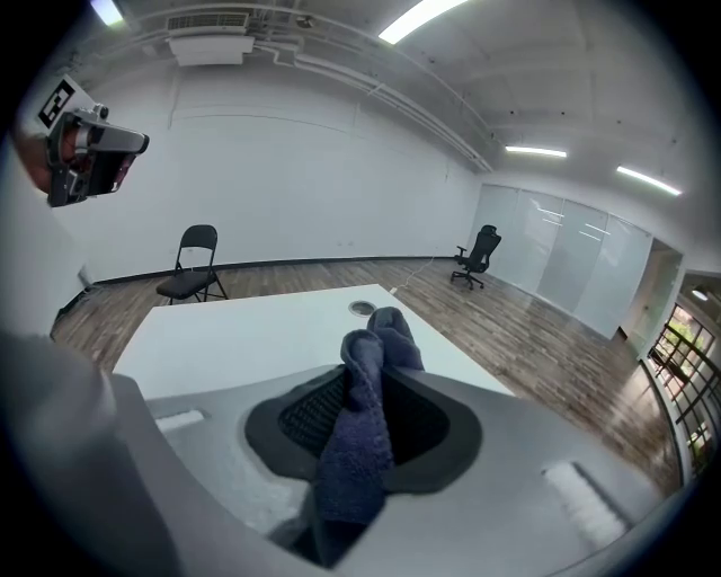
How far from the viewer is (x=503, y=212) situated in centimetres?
318.7

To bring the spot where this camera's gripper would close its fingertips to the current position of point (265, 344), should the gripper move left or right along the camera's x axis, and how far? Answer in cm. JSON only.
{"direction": "left", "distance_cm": 15.2}

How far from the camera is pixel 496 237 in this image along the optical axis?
2206 mm

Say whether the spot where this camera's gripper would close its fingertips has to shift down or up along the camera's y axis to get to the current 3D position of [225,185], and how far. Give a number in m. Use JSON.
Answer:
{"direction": "up", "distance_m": 1.312}

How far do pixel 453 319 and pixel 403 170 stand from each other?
2.589 m

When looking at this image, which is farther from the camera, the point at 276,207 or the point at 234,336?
the point at 276,207

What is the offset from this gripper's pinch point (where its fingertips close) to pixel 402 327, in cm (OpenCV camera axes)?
(3.3, -2.4, 0.7)

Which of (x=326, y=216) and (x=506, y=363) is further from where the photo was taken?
(x=326, y=216)

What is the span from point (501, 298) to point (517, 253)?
62.96 inches

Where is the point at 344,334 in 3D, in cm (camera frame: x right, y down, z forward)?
(-3.8, 8.6, 29.4)

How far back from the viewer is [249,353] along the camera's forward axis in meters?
0.217

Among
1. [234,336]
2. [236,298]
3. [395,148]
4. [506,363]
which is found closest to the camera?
[234,336]

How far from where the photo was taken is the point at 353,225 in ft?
8.916

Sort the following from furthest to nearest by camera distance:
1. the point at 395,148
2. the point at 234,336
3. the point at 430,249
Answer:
1. the point at 430,249
2. the point at 395,148
3. the point at 234,336

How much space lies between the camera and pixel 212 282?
102.3cm

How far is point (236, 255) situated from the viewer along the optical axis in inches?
80.74

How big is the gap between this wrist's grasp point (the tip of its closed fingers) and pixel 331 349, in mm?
164

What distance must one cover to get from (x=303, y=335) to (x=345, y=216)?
8.536 ft

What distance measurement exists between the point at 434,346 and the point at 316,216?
2525 millimetres

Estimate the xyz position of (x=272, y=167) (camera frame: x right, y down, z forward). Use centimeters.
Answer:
(-121.2, -153.7, 178.0)

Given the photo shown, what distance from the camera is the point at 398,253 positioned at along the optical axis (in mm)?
3429

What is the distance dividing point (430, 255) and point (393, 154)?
7.748ft

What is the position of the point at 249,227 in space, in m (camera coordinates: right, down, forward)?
(-1.581, -0.801, 1.990)

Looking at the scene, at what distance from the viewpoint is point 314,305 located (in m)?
0.359

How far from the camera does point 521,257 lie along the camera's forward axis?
299.4cm

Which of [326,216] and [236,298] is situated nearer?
[236,298]

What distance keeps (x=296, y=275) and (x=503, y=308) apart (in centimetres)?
297.9
